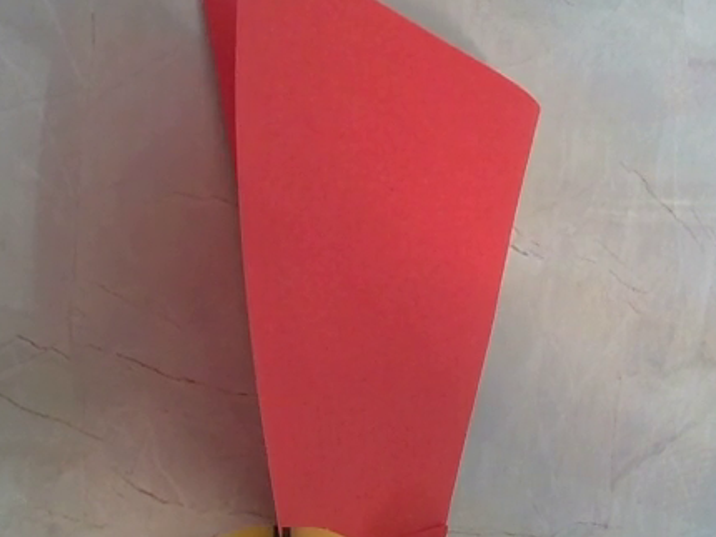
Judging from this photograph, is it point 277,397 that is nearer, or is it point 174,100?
point 174,100

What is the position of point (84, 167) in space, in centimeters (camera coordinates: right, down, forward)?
(-4.5, -1.7, 10.4)

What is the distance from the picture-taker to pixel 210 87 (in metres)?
0.118

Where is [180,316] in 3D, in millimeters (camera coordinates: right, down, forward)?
(-33, 9, 119)

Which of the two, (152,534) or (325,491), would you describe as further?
(325,491)

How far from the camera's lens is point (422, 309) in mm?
161

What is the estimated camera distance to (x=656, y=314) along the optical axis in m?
0.247

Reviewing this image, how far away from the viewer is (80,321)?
0.106 meters

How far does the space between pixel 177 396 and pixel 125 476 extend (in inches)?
0.69

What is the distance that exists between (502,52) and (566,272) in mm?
69

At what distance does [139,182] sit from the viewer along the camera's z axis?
11.1cm

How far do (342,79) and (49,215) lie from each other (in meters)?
0.064

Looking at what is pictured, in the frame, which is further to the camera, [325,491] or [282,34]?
[325,491]

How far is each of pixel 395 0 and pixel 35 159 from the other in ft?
0.275

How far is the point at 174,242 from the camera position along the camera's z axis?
0.381 ft

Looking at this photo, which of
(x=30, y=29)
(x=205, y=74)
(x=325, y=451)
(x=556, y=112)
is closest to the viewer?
(x=30, y=29)

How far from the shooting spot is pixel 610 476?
9.55 inches

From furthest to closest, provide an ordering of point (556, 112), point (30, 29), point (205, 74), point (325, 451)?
point (556, 112)
point (325, 451)
point (205, 74)
point (30, 29)

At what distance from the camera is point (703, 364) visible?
28.2cm

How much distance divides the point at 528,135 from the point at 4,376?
0.461ft

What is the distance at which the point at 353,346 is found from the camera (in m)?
0.147

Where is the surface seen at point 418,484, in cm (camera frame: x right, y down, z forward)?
(1.6, 5.6, 17.0)
